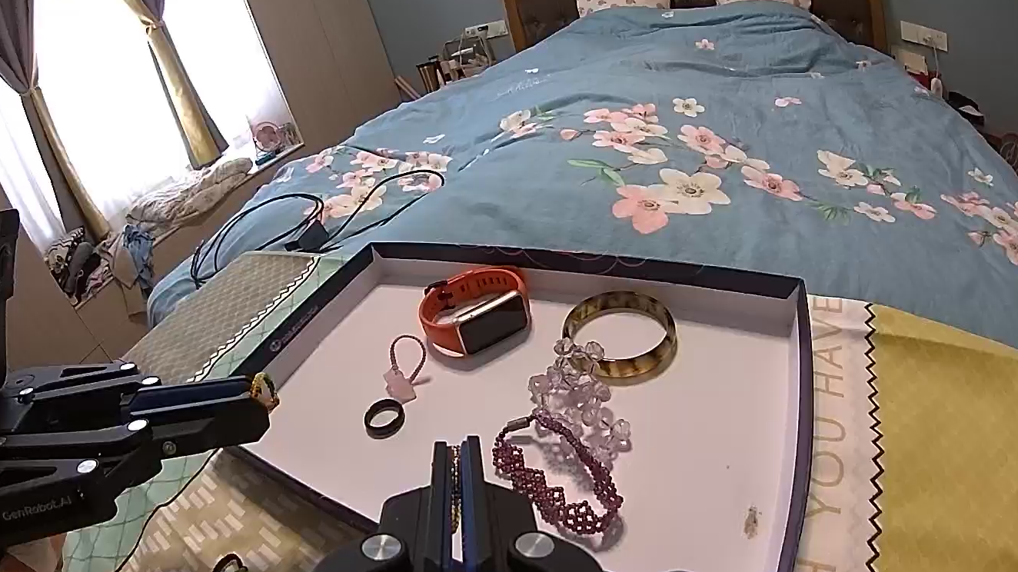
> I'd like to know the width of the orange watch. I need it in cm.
about 6 centimetres
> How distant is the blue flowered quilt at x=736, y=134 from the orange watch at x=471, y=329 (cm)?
about 66 centimetres
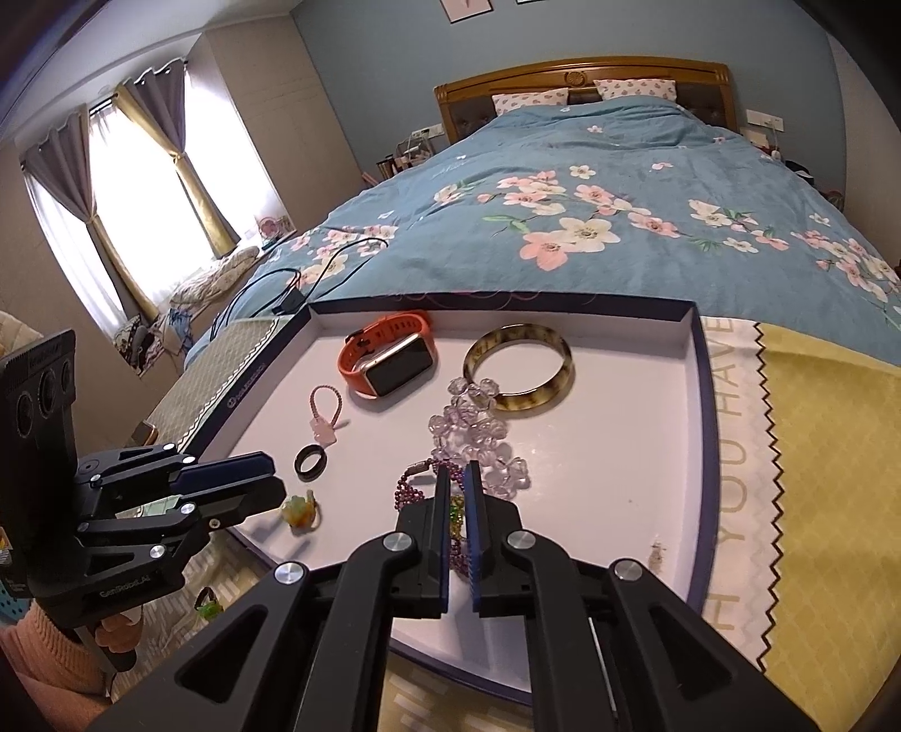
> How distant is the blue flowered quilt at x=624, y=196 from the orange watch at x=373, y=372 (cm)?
about 63 centimetres
